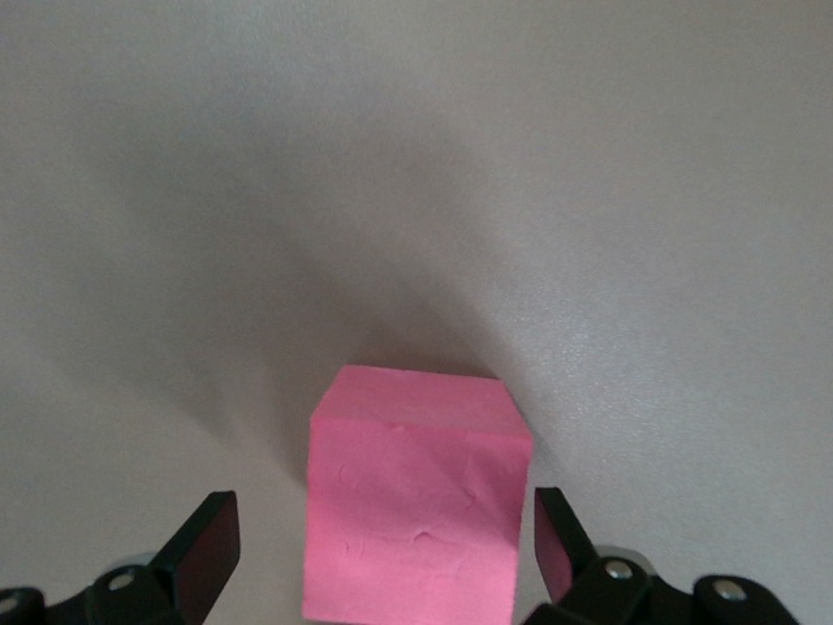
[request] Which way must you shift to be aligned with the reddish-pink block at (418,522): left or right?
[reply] right
